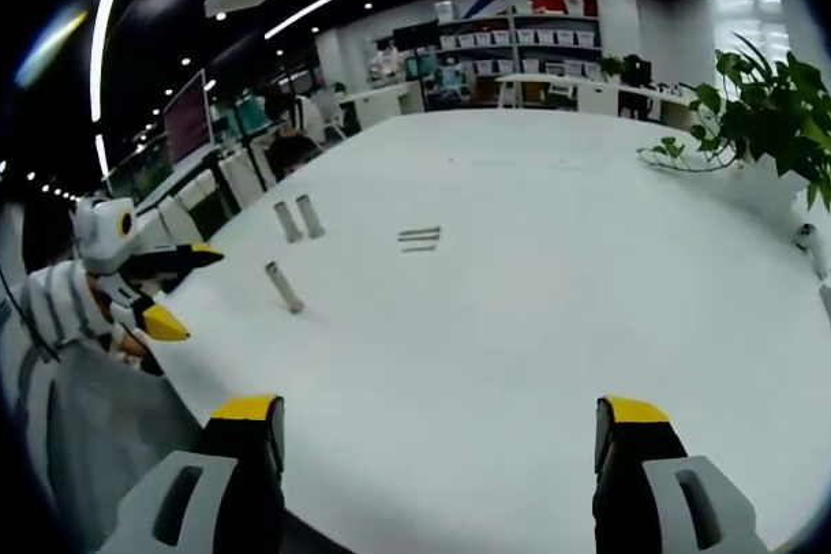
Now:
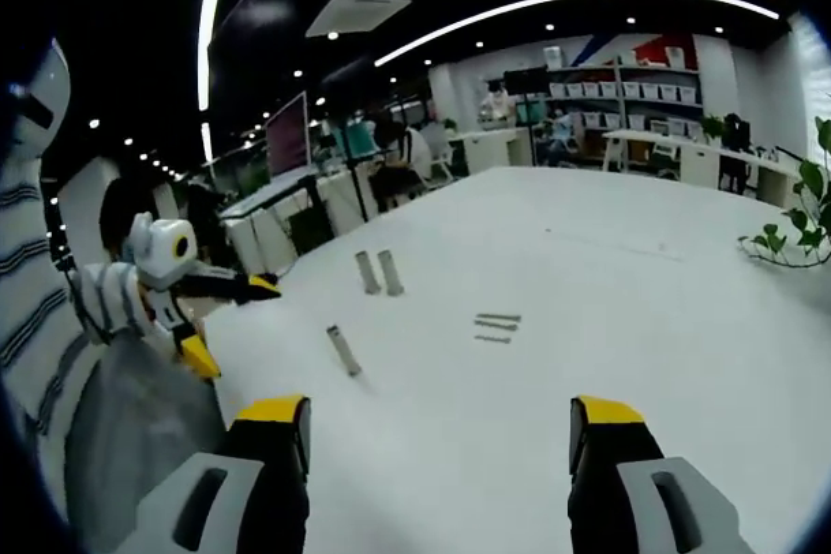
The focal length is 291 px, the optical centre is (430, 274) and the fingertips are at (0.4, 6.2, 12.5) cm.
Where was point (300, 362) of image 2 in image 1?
[249, 310]
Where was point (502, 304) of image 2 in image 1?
[421, 222]
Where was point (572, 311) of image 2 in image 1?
[487, 217]
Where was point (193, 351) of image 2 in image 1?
[156, 318]
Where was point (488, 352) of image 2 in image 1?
[416, 262]
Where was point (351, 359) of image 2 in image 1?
[292, 296]
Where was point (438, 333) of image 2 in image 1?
[367, 256]
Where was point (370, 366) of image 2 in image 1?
[310, 301]
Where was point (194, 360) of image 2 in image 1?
[159, 328]
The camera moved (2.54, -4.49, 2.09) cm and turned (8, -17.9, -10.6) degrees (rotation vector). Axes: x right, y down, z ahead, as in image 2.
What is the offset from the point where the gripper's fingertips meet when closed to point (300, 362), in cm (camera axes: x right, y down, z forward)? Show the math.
Match in image 1: (249, 310)
Lens distortion: too large to triangulate
Depth by eye: about 32.8 cm
Right of the camera: about -16.4 cm
Down from the camera: about 11.1 cm
Offset = (right, down, depth) - fingertips = (-16.4, 11.1, 32.8) - (0.4, 6.2, 12.5) = (-16.8, 4.9, 20.3) cm
Between the fingers? no
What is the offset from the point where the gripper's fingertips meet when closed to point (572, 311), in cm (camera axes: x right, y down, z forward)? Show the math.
Match in image 1: (487, 217)
Lens distortion: too large to triangulate
Depth by eye: about 31.0 cm
Right of the camera: about 16.6 cm
Down from the camera: about 4.4 cm
Offset = (right, down, depth) - fingertips = (16.6, 4.4, 31.0) - (0.4, 6.2, 12.5) = (16.2, -1.8, 18.5) cm
Between the fingers? no
